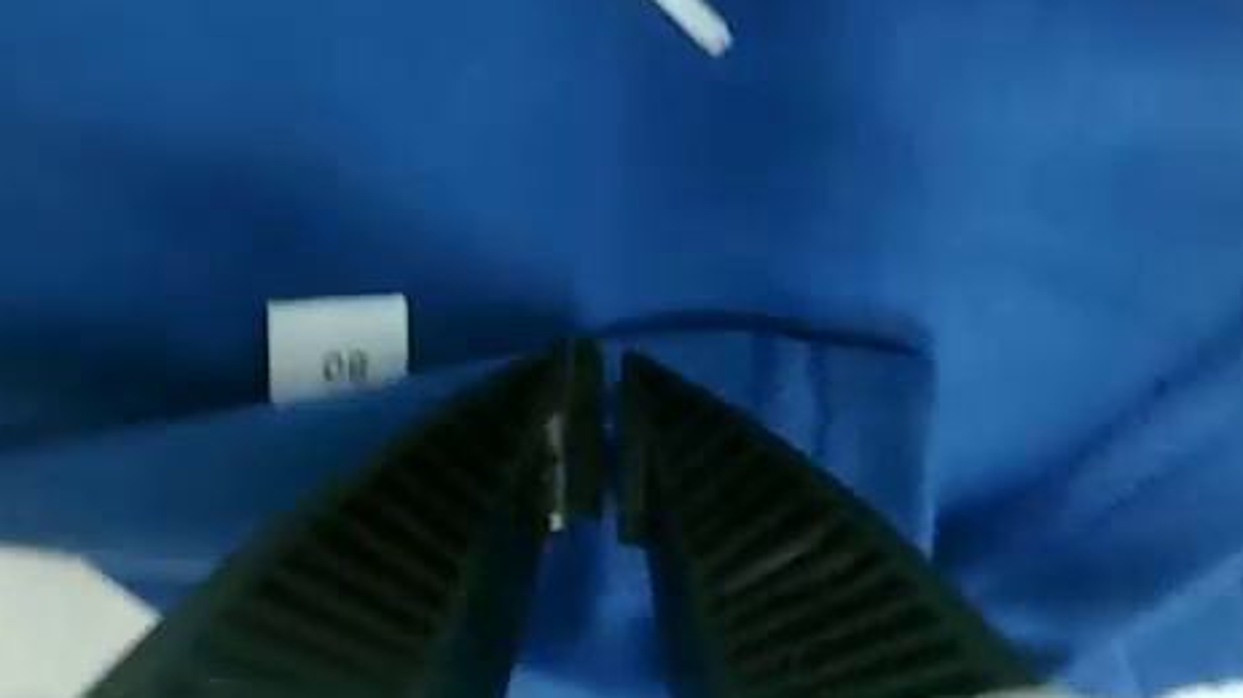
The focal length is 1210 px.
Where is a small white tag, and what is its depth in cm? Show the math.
Location: (331, 344)
Edges: (270, 351), (407, 345)
Apparent size = sqrt((407 - 270)^2 + (351 - 345)^2) = 137 px
True size: about 1.6 cm
Distance = focal length * true size / apparent size = 1210 * 1.6 / 137 = 14.1 cm
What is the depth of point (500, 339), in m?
0.149
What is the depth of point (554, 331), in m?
0.149
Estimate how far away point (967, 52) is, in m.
0.139
